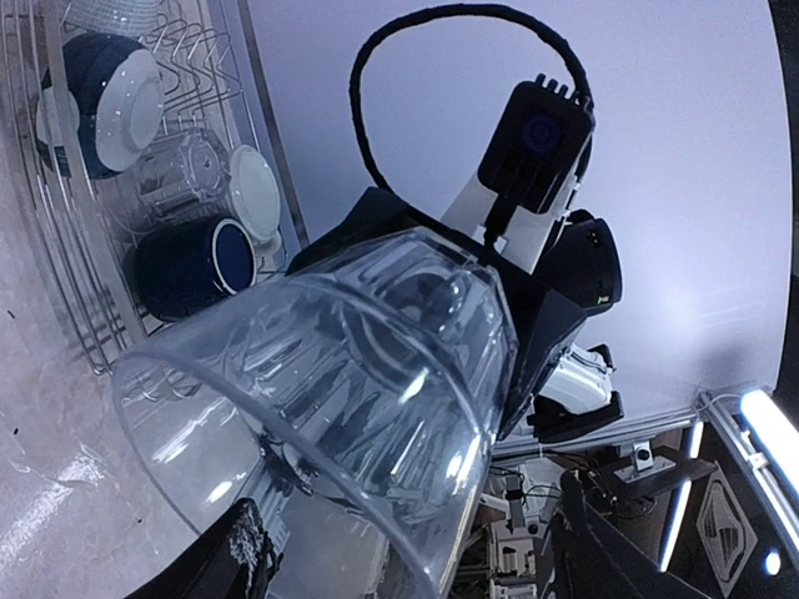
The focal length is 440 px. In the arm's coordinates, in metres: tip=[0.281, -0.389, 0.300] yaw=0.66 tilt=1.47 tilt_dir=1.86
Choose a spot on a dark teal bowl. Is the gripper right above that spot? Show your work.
Dark teal bowl: at (106, 94)
Where the gripper would land: left of the image
Error right in the image ~ -0.084 m (measured parallel to the ground, though from here the point appears right of the landing spot)
Error up in the image ~ 0.218 m
Image right, in the arm's axes = (cos(yaw), sin(yaw)) = (cos(0.66), sin(0.66)) = (0.790, 0.613)
Image up, in the arm's axes = (-sin(yaw), cos(yaw)) = (-0.613, 0.790)
Move = error right * image right + error up * image up = -0.084 * (0.790, 0.613) + 0.218 * (-0.613, 0.790) = (-0.200, 0.121) m
Goal = tip + move = (0.281, -0.389) + (-0.200, 0.121) = (0.081, -0.268) m
Length of the move = sqrt((-0.200)**2 + 0.121**2) = 0.234 m
Lined up (within 0.02 m)? 0.234 >= 0.02, so no
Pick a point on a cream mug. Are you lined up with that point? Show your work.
Cream mug: at (256, 194)
Where the gripper would land: left of the image
Error right in the image ~ 0.090 m
Error up in the image ~ 0.336 m
Image right, in the arm's axes = (cos(yaw), sin(yaw)) = (cos(0.66), sin(0.66)) = (0.790, 0.613)
Image up, in the arm's axes = (-sin(yaw), cos(yaw)) = (-0.613, 0.790)
Move = error right * image right + error up * image up = 0.090 * (0.790, 0.613) + 0.336 * (-0.613, 0.790) = (-0.135, 0.321) m
Goal = tip + move = (0.281, -0.389) + (-0.135, 0.321) = (0.146, -0.068) m
Length of the move = sqrt((-0.135)**2 + 0.321**2) = 0.348 m
Lined up (within 0.02 m)? 0.348 >= 0.02, so no
